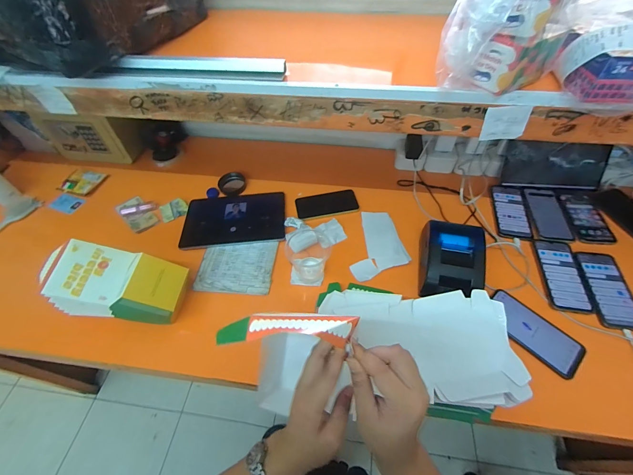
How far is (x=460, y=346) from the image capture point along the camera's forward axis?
519 millimetres

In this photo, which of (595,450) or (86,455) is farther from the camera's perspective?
(86,455)

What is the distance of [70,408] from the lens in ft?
4.183

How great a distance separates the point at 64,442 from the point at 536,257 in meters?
1.775

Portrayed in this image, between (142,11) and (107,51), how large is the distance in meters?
0.090

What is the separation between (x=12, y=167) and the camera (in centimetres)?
87.4

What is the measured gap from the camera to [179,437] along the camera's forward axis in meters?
1.184

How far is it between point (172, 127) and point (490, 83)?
0.813 meters

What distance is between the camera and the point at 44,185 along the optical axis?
0.847 m

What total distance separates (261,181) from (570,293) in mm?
743

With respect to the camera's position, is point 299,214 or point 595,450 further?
point 595,450

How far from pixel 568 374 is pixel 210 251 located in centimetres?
72.9

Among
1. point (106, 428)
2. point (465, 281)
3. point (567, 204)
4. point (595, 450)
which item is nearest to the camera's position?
point (465, 281)

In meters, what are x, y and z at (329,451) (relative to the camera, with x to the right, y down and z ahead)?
(0.012, 0.201, 0.280)

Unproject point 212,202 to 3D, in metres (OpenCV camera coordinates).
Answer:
(-0.273, -0.092, 0.779)

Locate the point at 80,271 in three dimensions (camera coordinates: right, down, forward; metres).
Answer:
(-0.437, 0.062, 0.551)

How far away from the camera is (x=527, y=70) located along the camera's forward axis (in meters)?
0.391

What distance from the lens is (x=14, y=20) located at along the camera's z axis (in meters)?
0.407

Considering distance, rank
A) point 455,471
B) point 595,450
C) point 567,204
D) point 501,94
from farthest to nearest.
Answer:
point 455,471, point 595,450, point 567,204, point 501,94

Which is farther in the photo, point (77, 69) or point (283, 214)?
point (283, 214)

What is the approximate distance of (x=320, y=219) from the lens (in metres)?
0.734

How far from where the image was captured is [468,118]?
452mm

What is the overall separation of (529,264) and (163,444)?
1409 mm
